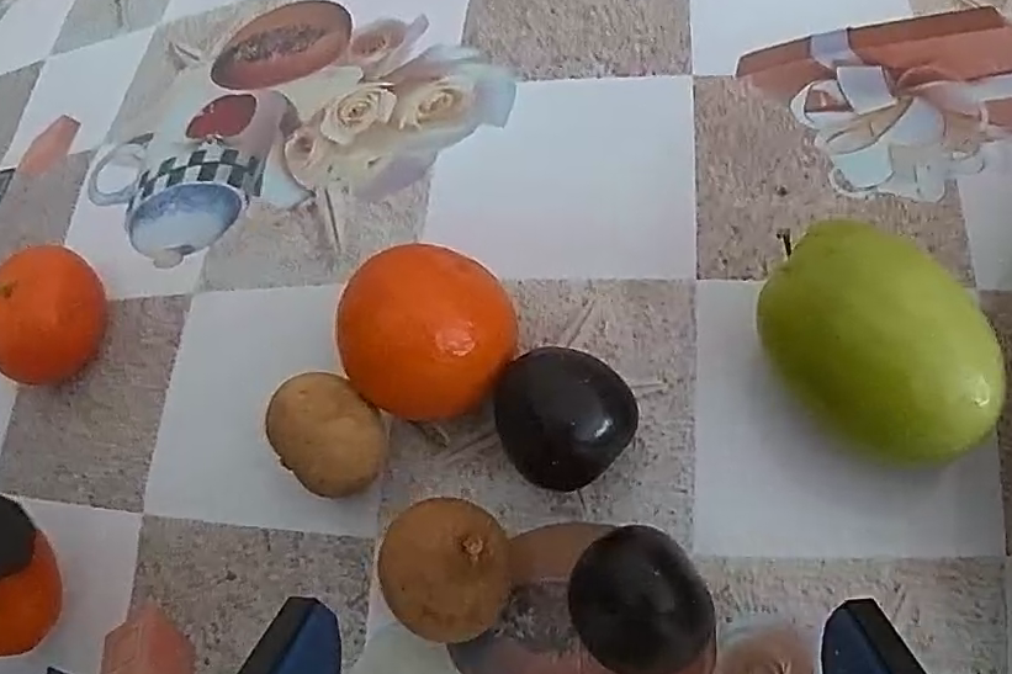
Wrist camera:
<question>The dark plum @ (567, 415) is how far from the camera?</question>
<answer>approximately 137 millimetres</answer>
<question>How wide is the dark plum @ (567, 415), for grasping purposes?</question>
<answer>approximately 26 millimetres</answer>
